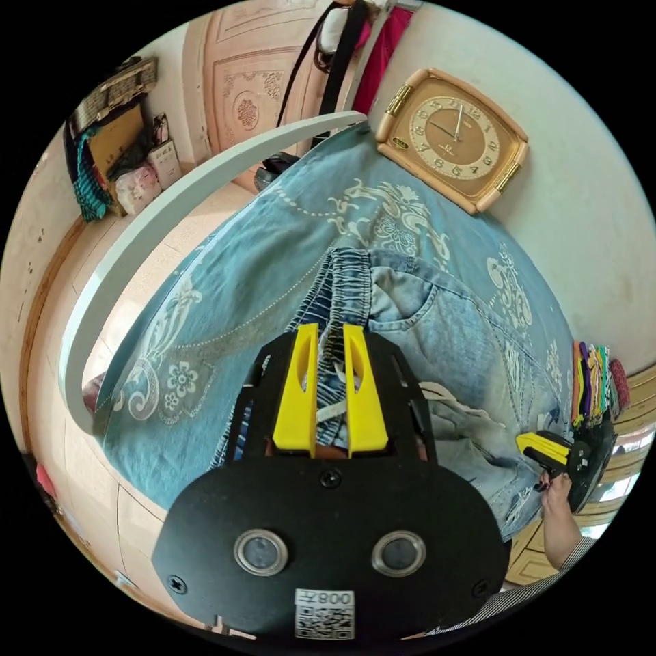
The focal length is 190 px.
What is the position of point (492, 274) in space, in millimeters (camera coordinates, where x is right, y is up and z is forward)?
(468, 171, 419)

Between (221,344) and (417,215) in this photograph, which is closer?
(221,344)

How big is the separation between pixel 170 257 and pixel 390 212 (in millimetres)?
1179

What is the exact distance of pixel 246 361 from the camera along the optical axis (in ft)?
0.741

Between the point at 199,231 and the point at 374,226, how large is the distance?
1.129 m

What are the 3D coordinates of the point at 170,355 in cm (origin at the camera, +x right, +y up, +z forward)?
(-21.3, -2.9, 20.2)

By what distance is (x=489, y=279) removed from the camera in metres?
0.408

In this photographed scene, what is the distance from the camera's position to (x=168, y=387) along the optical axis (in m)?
0.191

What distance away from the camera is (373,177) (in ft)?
1.277

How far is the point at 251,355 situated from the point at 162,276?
1.081 meters

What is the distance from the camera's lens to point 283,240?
283mm

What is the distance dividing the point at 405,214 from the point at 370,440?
47.3 centimetres

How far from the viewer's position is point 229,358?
22.3 centimetres

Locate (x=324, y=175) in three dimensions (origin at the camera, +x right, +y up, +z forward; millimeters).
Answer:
(-12, 359, 347)

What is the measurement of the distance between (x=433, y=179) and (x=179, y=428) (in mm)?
842

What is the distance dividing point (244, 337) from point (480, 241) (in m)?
0.681

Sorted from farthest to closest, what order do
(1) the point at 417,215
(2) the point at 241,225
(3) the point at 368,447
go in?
(1) the point at 417,215
(2) the point at 241,225
(3) the point at 368,447

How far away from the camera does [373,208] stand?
352 mm

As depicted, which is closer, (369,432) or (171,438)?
(369,432)

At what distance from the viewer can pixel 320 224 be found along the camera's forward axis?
12.13 inches

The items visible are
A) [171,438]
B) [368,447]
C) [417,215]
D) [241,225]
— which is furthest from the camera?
[417,215]

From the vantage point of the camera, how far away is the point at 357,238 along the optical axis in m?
0.319

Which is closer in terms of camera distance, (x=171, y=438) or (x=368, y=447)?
(x=368, y=447)
